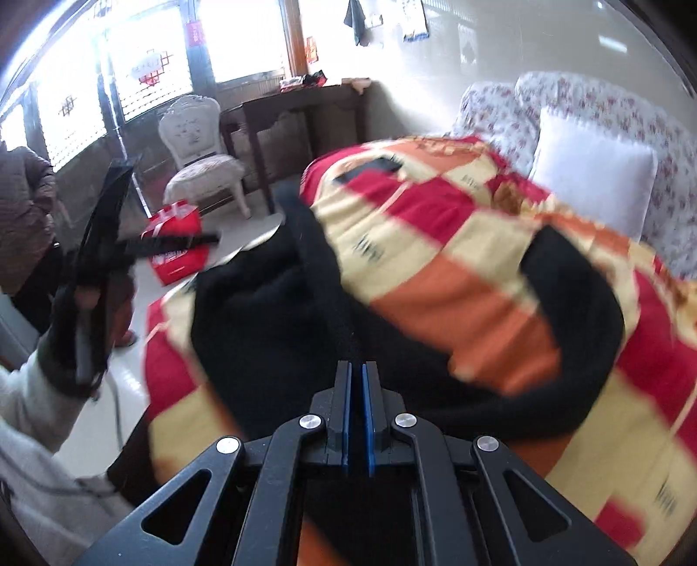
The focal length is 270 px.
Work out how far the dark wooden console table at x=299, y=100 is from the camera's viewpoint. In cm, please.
The depth is 129 cm.
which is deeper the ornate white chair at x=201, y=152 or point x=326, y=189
I'd go with the ornate white chair at x=201, y=152.
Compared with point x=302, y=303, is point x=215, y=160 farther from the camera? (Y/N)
Y
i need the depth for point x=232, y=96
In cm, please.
It's 162 cm away.
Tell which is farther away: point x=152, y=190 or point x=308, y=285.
Point x=152, y=190 is farther.
